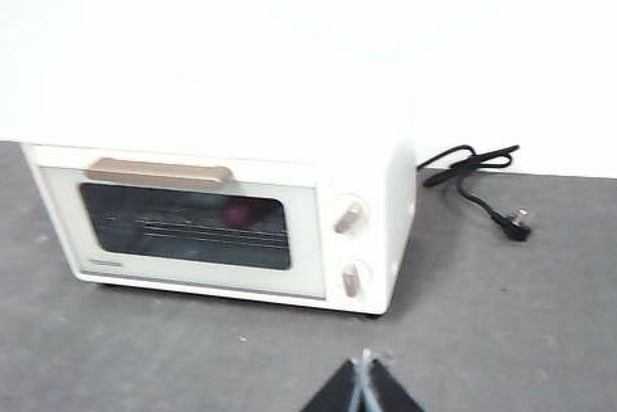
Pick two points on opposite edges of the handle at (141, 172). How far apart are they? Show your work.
Actual size ≈ 13.4 cm
Edges: (87, 169), (229, 179)
Apparent size = √((229 - 87)² + (179 - 169)²) = 142 px
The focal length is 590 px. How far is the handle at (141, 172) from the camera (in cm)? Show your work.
Depth = focal length · actual size / apparent size = 590 · 13.4 / 142 = 55.7 cm
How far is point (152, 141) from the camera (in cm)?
54.8
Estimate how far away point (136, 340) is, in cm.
62.6
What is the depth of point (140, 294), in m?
0.684
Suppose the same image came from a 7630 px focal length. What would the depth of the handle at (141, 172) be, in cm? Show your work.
Depth = focal length · actual size / apparent size = 7630 · 13.4 / 142 = 720.0 cm
